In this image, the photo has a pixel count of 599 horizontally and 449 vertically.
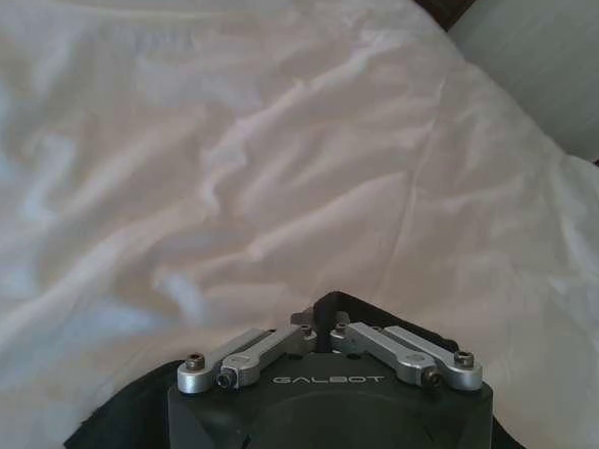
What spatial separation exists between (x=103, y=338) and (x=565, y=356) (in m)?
0.55

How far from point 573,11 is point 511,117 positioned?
2.22 metres

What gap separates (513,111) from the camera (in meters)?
1.14

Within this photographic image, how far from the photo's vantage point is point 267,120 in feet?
1.45

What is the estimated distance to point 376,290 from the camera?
0.38 m

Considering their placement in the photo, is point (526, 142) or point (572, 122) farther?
point (572, 122)

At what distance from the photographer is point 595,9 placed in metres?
2.55

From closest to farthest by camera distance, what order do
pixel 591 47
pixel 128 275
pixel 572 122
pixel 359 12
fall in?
pixel 128 275
pixel 359 12
pixel 591 47
pixel 572 122

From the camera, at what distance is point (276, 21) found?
583mm

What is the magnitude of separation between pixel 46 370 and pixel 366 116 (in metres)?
0.49

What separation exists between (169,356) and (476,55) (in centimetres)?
325.0

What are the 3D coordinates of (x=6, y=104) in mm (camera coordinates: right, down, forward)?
(-197, -81, 267)

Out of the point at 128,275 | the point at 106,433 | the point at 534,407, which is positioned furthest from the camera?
the point at 534,407

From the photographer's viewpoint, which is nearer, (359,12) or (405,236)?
(405,236)

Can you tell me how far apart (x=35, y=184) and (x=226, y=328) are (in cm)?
15.6

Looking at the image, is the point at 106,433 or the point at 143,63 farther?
the point at 143,63

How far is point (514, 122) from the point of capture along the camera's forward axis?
105.8 cm

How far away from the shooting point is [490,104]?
1010mm

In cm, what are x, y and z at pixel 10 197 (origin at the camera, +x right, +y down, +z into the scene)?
(-17.8, -1.7, 24.4)

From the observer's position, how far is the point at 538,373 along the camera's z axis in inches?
18.06

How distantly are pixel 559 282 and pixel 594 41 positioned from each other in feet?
9.28

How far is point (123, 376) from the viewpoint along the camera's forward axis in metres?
0.22

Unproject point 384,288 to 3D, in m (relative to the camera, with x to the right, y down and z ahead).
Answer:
(0.081, 0.061, 0.388)
